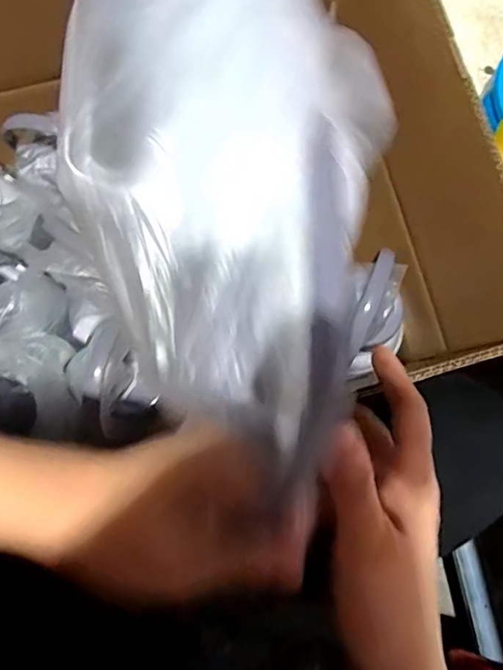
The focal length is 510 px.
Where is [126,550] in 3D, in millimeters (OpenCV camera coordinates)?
(-56, 97, 252)

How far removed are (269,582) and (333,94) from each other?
0.256 meters

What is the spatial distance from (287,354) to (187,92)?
0.162 meters

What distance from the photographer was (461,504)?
1.381 feet

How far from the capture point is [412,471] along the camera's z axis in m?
0.267

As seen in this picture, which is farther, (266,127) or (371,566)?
(266,127)

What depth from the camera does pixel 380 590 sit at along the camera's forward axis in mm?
241

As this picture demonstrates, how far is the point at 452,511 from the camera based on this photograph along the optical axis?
422 millimetres

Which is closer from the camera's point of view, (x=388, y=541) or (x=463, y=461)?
(x=388, y=541)

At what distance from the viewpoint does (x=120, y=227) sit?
0.874 feet

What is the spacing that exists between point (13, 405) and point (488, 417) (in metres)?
0.553

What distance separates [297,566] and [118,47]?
0.298 meters

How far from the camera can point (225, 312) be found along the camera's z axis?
0.824ft

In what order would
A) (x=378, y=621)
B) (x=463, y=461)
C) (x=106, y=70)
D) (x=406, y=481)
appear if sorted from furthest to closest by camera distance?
1. (x=463, y=461)
2. (x=106, y=70)
3. (x=406, y=481)
4. (x=378, y=621)

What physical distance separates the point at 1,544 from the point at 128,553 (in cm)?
6.3

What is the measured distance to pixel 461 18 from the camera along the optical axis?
484 millimetres

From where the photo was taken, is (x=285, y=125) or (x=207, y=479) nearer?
(x=207, y=479)

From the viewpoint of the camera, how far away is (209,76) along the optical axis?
11.25 inches

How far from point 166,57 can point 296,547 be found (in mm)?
272

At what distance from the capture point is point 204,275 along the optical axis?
0.855ft

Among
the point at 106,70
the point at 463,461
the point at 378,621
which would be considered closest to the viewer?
the point at 378,621

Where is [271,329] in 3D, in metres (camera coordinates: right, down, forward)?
(0.010, -0.003, 0.242)

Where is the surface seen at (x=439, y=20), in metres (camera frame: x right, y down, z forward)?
(0.158, -0.265, 0.398)
